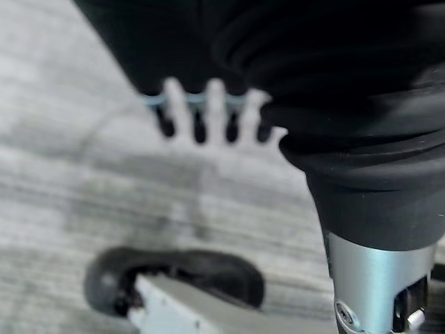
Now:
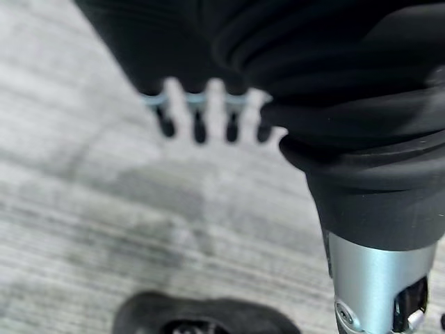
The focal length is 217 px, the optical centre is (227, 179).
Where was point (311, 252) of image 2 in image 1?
[273, 207]
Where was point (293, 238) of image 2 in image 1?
[255, 195]
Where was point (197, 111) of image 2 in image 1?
on the gripper
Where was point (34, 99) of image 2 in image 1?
out of view
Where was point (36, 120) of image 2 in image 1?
out of view
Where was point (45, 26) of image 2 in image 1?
out of view
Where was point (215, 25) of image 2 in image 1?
on the gripper
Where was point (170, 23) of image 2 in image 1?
on the gripper
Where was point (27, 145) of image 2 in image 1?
out of view
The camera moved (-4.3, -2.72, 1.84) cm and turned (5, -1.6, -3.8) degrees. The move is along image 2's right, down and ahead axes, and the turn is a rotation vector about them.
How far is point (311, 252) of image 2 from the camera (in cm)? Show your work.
Match in image 1: (273, 207)
Lens distortion: small
Without the rotation = (273, 207) rotated by (-5, 1.6, 3.8) degrees = (278, 230)
Shift in x = 278 - 311 = -33 px
Pixels from centre = 278 - 227 = 51 px
Depth = (focal length * move right - pixels from centre * move ahead) / shift = (217 * (-4.3) - 51 * 1.84) / (-33) = (-933.1 - 93.84) / (-33) = -1026.94 / (-33) = 31.1 cm
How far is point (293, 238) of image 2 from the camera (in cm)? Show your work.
Match in image 1: (255, 195)
Lens distortion: small
Without the rotation = (255, 195) rotated by (-5, 1.6, 3.8) degrees = (260, 216)
Shift in x = 260 - 293 = -33 px
Pixels from centre = 260 - 227 = 33 px
Depth = (focal length * move right - pixels from centre * move ahead) / shift = (217 * (-4.3) - 33 * 1.84) / (-33) = (-933.1 - 60.72) / (-33) = -993.82 / (-33) = 30.1 cm
